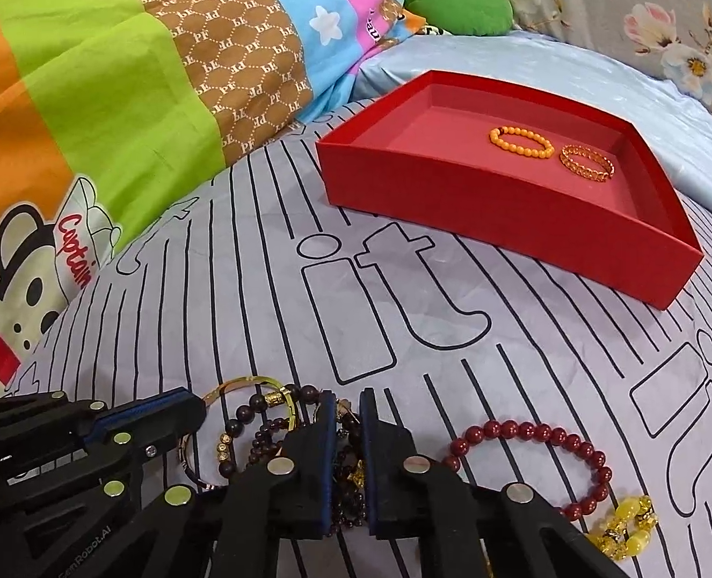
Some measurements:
1. In this picture, how far from the camera is the spot at pixel (105, 452)?
a. 0.079 metres
b. 0.043 metres
c. 0.147 metres
d. 0.023 metres
a. 0.079 metres
2. Say the depth of the spot at pixel (136, 71).
a. 0.112 metres
b. 0.407 metres
c. 0.213 metres
c. 0.213 metres
3. depth of the spot at pixel (156, 281)
a. 0.201 metres
b. 0.124 metres
a. 0.201 metres
4. delta depth the spot at pixel (197, 258) vs the spot at pixel (442, 469)?
a. 0.068 metres
b. 0.138 metres
c. 0.280 metres
d. 0.568 metres
b. 0.138 metres
5. Looking at this photo, is the spot at pixel (125, 199) or the spot at pixel (145, 436) farther from where the picture was taken?
a. the spot at pixel (145, 436)
b. the spot at pixel (125, 199)
b. the spot at pixel (125, 199)
6. how far is the spot at pixel (156, 281) from the spot at pixel (442, 469) in real life
a. 0.212 metres
b. 0.459 metres
a. 0.212 metres
7. How far is the spot at pixel (136, 71) located from the spot at pixel (145, 436)?
a. 0.190 metres
b. 0.317 metres
b. 0.317 metres
